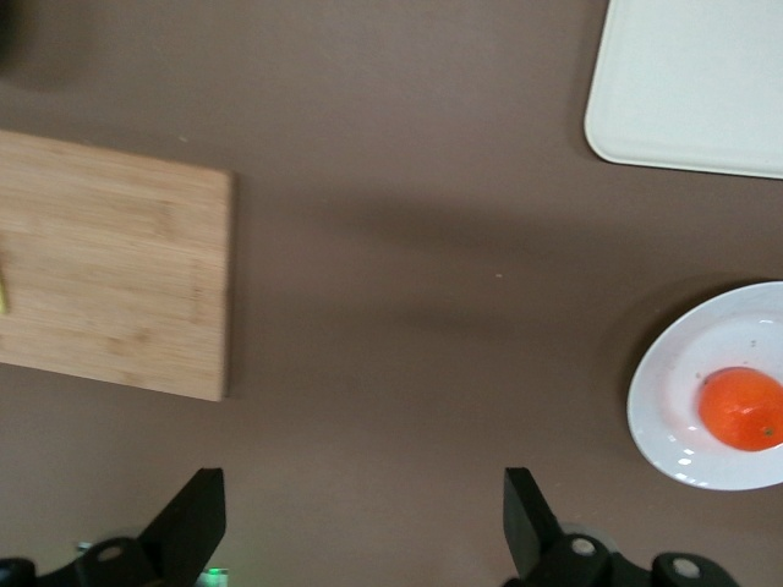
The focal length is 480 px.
the plate at column 685, row 391 separation from fingertips: 425 millimeters
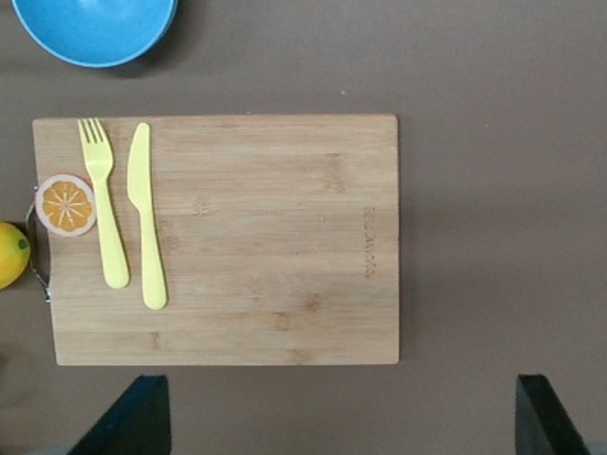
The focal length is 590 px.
the cutting board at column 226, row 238 separation from fingertips: 399 millimeters
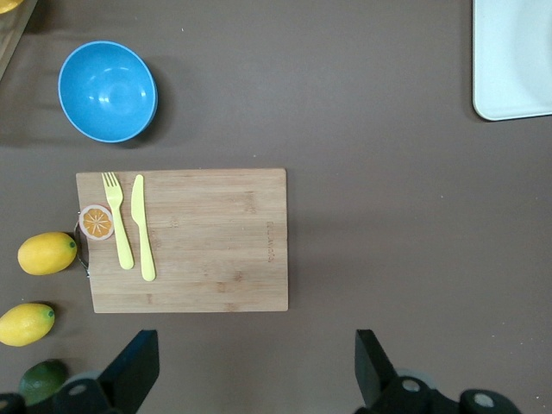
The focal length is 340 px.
the cutting board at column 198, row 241 separation from fingertips: 392 millimeters
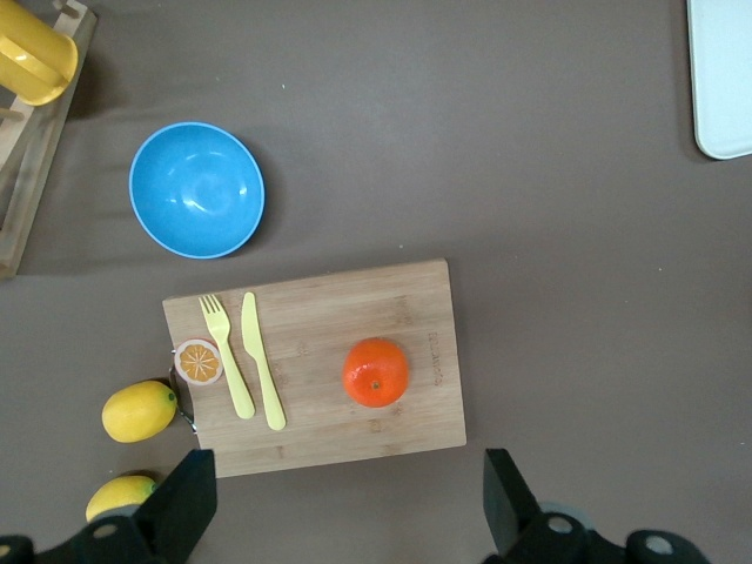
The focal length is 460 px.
the wooden cutting board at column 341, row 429 separation from fingertips: 414 millimeters
